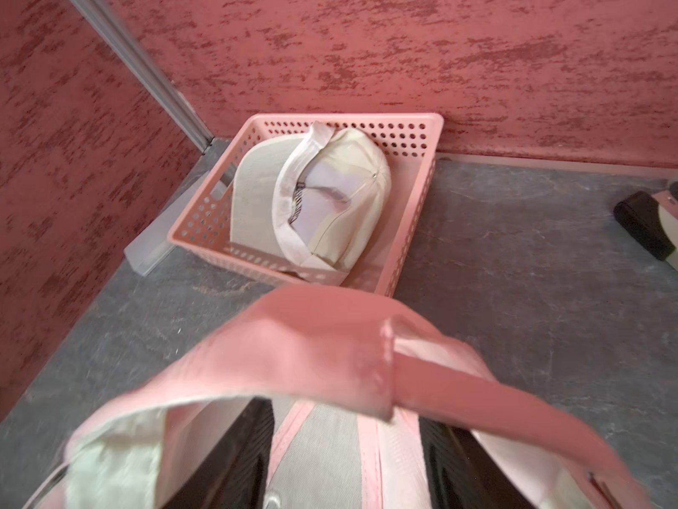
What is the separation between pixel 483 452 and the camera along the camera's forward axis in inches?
2.54

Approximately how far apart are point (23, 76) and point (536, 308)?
79.4 cm

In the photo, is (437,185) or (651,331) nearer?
(651,331)

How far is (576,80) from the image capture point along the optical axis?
30.4cm

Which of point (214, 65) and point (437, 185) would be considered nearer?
point (437, 185)

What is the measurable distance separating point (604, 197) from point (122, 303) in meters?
0.725

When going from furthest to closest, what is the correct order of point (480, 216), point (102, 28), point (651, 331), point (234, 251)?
1. point (102, 28)
2. point (234, 251)
3. point (480, 216)
4. point (651, 331)

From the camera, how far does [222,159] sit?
1.540 feet

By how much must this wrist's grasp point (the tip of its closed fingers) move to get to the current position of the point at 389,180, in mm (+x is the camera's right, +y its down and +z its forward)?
(61, -136, 259)

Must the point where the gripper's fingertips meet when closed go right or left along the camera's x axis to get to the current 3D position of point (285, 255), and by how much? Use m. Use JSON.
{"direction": "left", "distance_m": 0.071}

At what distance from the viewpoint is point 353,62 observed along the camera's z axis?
15.61 inches

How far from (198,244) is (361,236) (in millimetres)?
270

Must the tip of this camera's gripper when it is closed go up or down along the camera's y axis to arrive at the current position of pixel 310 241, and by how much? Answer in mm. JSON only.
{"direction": "up", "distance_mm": 64}

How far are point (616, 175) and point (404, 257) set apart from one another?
263 millimetres

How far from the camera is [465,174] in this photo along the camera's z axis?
0.401m

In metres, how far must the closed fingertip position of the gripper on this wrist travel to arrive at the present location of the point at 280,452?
0.258

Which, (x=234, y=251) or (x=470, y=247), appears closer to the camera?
(x=470, y=247)

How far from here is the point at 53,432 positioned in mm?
425

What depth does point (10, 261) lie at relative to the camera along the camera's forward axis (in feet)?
1.604

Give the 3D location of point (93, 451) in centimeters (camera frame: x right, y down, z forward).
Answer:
(-8.4, 6.3, 10.0)

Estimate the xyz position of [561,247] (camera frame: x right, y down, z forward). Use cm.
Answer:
(24.9, -0.8, 31.5)

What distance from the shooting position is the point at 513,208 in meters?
0.354

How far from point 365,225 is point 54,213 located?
1.896 feet

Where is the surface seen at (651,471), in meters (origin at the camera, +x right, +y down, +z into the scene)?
(0.241, 0.156, 0.220)

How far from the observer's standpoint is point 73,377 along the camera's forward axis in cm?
46.4

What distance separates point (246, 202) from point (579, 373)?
1.411 ft

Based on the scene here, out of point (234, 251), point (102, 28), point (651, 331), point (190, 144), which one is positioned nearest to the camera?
point (651, 331)
